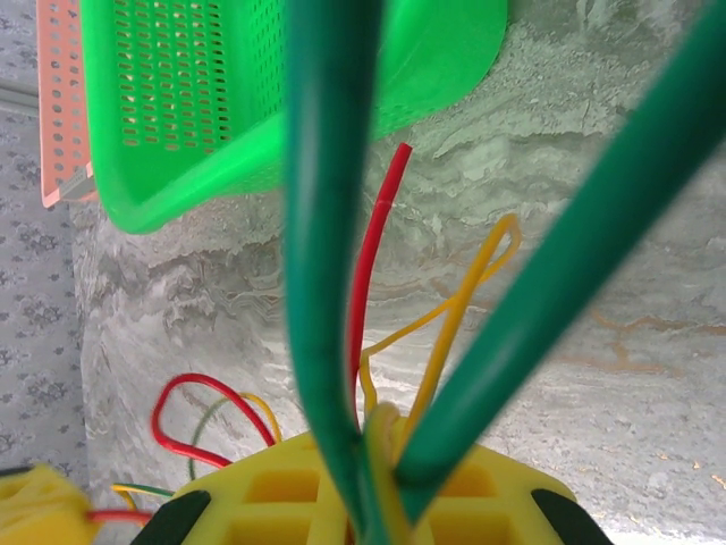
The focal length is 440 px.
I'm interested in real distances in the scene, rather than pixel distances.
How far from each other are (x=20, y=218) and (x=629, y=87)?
81.6 centimetres

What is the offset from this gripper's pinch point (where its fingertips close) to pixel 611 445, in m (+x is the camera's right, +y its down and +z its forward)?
(0.091, 0.029, 0.069)

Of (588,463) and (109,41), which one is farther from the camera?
(109,41)

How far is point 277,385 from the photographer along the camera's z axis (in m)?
0.305

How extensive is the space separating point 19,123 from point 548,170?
851mm

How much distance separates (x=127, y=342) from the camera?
0.501 meters

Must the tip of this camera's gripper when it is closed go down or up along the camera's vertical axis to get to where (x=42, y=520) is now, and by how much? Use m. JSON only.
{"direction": "down", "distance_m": 0.033}

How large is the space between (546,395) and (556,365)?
0.045 feet

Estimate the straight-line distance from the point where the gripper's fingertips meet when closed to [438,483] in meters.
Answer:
0.036

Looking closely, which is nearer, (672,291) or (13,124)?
(672,291)

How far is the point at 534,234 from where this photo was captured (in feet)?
0.601

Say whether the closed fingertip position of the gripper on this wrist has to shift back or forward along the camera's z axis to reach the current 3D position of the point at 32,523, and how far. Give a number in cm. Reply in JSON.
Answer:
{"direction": "forward", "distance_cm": 2.7}

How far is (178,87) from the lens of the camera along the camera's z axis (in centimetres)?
29.7

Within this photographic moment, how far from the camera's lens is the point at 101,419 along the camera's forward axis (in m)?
0.567

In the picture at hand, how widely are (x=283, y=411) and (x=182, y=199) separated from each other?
170 millimetres

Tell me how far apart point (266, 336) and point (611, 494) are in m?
0.224

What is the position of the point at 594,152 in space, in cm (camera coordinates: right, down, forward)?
(8.7, -4.6, 16.7)

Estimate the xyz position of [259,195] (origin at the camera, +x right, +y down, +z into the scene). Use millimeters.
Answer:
(-76, -56, 320)

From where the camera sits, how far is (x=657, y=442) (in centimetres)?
15.3

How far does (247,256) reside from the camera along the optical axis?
329 millimetres

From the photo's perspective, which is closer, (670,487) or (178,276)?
(670,487)

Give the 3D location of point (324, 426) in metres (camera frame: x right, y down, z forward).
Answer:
(-0.006, 0.023, 0.065)

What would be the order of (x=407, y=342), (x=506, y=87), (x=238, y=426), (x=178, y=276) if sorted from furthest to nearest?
(x=178, y=276), (x=238, y=426), (x=407, y=342), (x=506, y=87)

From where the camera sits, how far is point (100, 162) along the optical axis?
26.5 centimetres

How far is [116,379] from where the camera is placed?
1.730 feet

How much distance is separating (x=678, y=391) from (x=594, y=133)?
97mm

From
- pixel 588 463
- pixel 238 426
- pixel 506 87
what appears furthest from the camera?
pixel 238 426
